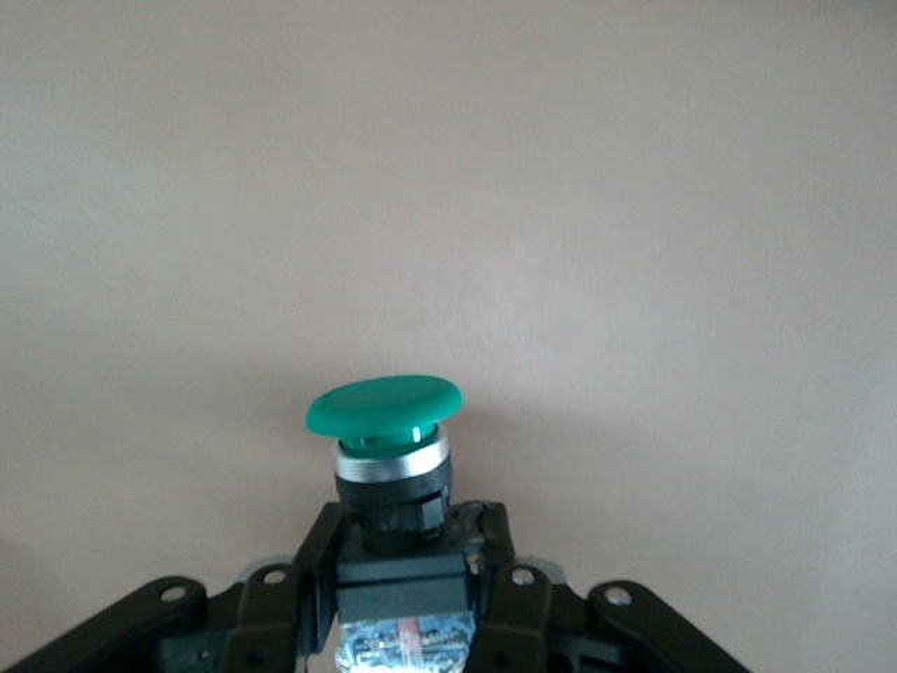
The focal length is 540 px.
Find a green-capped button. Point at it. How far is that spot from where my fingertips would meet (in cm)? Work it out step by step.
Where the fingertips would meet: pixel (416, 536), depth ≈ 16.4 cm
Green-capped button: pixel (384, 417), depth ≈ 13.0 cm
Forward = object depth - fingertip depth = 13.0 - 16.4 = -3.4 cm
Right of the fingertips ≈ -0.5 cm
Down from the fingertips ≈ -4.1 cm
Total distance = sqrt(forward^2 + right^2 + down^2) = sqrt((-3.4)^2 + (-0.5)^2 + (-4.1)^2) = 5.3 cm
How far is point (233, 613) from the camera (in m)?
0.11
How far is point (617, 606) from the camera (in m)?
0.10
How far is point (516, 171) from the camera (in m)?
0.29
